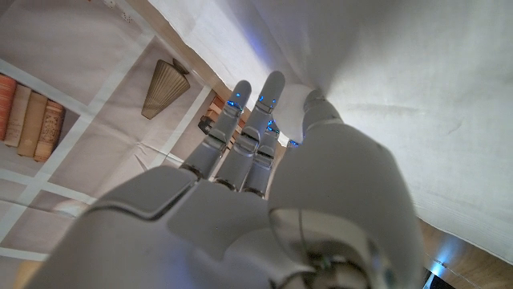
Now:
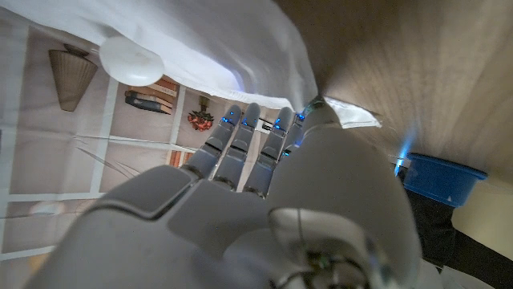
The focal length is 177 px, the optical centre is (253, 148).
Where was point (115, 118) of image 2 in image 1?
[182, 138]
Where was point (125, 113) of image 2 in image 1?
[192, 136]
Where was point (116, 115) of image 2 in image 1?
[184, 135]
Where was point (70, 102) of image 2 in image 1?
[152, 110]
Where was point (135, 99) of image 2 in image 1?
[207, 126]
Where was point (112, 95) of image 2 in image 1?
[190, 116]
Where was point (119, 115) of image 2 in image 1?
[186, 135]
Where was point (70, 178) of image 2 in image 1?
[112, 184]
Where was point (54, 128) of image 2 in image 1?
[125, 128]
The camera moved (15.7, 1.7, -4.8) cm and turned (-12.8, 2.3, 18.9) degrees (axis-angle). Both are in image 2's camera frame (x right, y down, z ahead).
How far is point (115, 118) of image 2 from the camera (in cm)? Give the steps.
In image 1: (182, 138)
Lens distortion: small
Without the rotation = (182, 138) rotated by (12.8, -2.3, -18.9) degrees = (166, 124)
Shift in x = 166 - 115 = 51 px
Pixels from centre = 166 - 253 = -87 px
Depth = (focal length × move right - pixels from centre × move ahead) / shift = (177 × 15.7 - (-87) × (-4.8)) / 51 = (2778.9 - 417.6) / 51 = 2361.3 / 51 = 46.3 cm
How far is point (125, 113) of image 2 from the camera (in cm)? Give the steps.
In image 1: (192, 136)
Lens distortion: small
Without the rotation = (192, 136) rotated by (12.8, -2.3, -18.9) degrees = (175, 118)
Shift in x = 175 - 125 = 50 px
Pixels from centre = 175 - 253 = -78 px
Depth = (focal length × move right - pixels from centre × move ahead) / shift = (177 × 15.7 - (-78) × (-4.8)) / 50 = (2778.9 - 374.4) / 50 = 2404.5 / 50 = 48.1 cm
